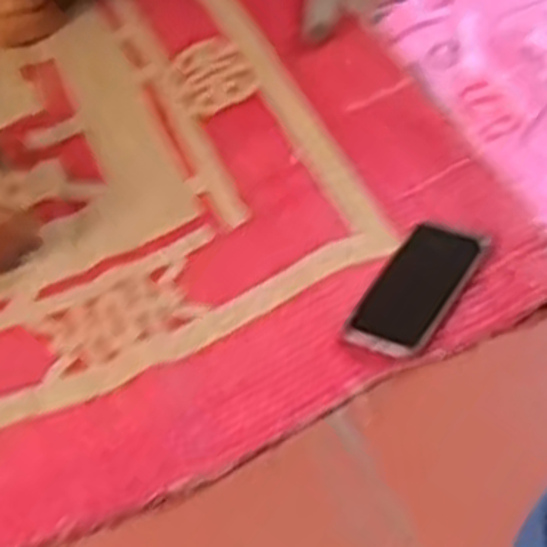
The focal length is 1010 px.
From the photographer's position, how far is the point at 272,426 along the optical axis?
0.825 metres

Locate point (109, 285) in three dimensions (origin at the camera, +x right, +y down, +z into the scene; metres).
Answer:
(-0.150, 0.012, 0.962)

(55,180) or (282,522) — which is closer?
(282,522)

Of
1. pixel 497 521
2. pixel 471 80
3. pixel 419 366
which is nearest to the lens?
pixel 497 521

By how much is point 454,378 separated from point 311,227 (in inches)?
9.00

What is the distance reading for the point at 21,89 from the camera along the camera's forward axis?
1237 mm

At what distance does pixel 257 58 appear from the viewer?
46.41 inches

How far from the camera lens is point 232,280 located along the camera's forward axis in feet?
3.102

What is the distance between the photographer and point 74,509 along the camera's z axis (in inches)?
30.85

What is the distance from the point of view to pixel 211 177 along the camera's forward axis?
1.049 metres

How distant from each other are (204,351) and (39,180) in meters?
0.313

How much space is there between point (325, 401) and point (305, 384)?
0.025m

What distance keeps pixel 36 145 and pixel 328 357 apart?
457 millimetres

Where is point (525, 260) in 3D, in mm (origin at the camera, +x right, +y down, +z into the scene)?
(225, -12, 895)

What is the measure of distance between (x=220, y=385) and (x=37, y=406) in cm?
15.4

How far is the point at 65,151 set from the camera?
110.8 centimetres

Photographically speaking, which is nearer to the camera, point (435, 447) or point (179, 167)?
point (435, 447)

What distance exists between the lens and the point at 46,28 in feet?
4.138

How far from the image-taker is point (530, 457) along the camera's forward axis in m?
0.776

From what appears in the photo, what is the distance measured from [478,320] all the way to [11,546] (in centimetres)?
41.5

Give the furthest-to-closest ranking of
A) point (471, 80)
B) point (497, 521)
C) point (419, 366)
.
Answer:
point (471, 80)
point (419, 366)
point (497, 521)

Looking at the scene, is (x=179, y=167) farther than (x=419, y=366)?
Yes

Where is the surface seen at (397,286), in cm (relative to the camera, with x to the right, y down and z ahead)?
(10.8, 1.2, 88.3)
